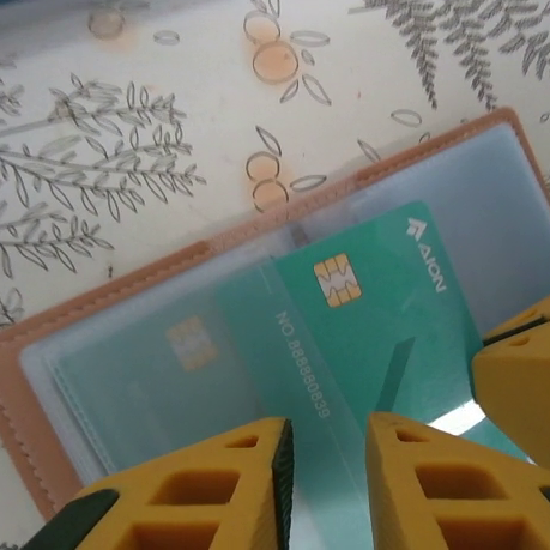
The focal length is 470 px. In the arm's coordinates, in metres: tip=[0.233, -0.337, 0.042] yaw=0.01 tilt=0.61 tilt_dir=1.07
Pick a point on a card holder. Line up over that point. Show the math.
Card holder: pixel (476, 179)
Spot straight below the gripper: (304, 418)
Gap right in the image ≈ 0.053 m
Gap up in the image ≈ 0.060 m
Image right, in the arm's axes = (cos(yaw), sin(yaw)) = (cos(0.01), sin(0.01)) = (1.000, 0.010)
Image up, in the arm's axes = (-sin(yaw), cos(yaw)) = (-0.010, 1.000)
Move = gap right × image right + gap up × image up = 0.053 × (1.000, 0.010) + 0.060 × (-0.010, 1.000) = (0.052, 0.061) m
Goal = tip + move = (0.233, -0.337) + (0.052, 0.061) = (0.285, -0.276) m
Distance to move = √(0.052² + 0.061²) = 0.080 m
Lined up before the move (within 0.02 m)? 0.080 ≥ 0.02, so no
